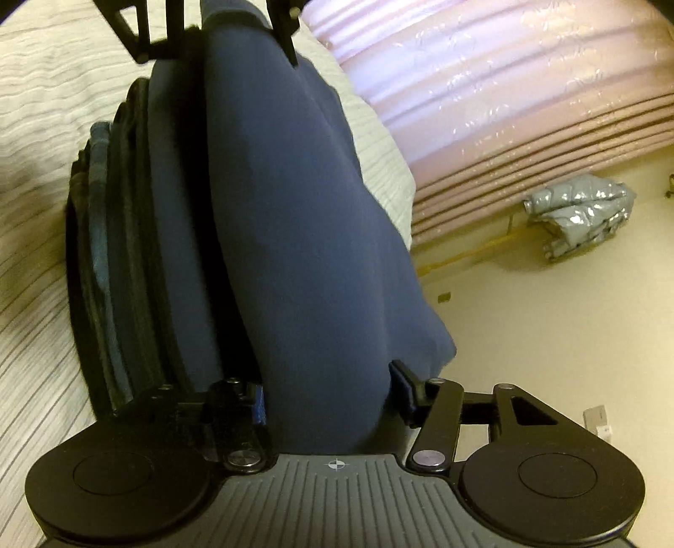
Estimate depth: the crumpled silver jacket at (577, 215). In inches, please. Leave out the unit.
58.1
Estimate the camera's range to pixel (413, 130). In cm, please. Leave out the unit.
166.3
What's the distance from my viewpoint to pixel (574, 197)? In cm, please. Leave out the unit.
147.7
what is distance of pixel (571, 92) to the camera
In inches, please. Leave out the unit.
45.4
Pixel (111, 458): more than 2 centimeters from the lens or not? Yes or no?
yes
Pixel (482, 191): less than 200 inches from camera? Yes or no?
yes
